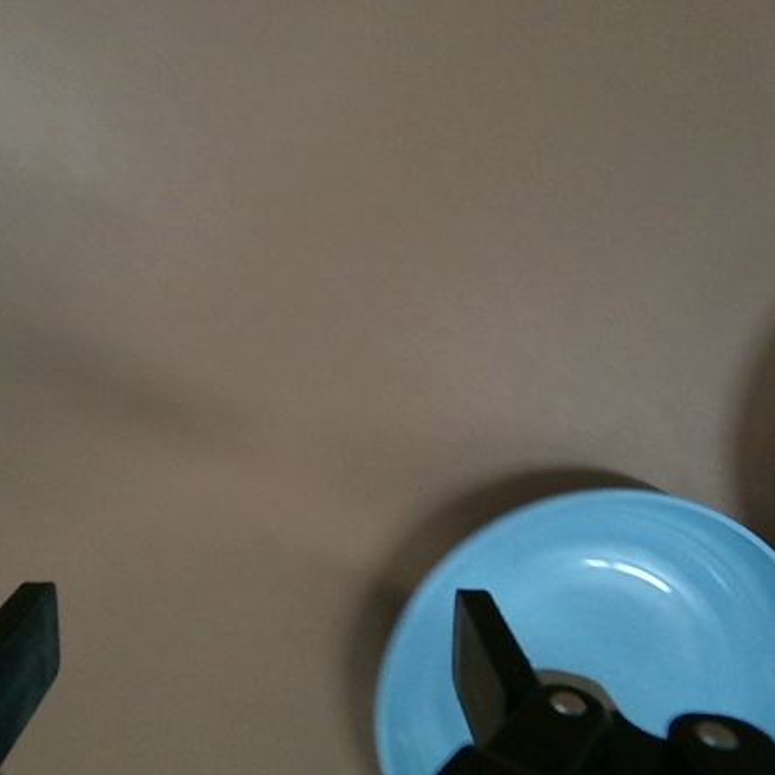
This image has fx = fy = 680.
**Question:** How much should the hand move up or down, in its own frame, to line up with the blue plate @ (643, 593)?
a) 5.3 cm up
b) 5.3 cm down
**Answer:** b

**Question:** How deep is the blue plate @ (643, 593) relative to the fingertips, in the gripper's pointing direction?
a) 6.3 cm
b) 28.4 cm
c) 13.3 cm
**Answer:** c

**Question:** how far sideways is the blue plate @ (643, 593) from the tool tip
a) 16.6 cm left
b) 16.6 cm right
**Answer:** b

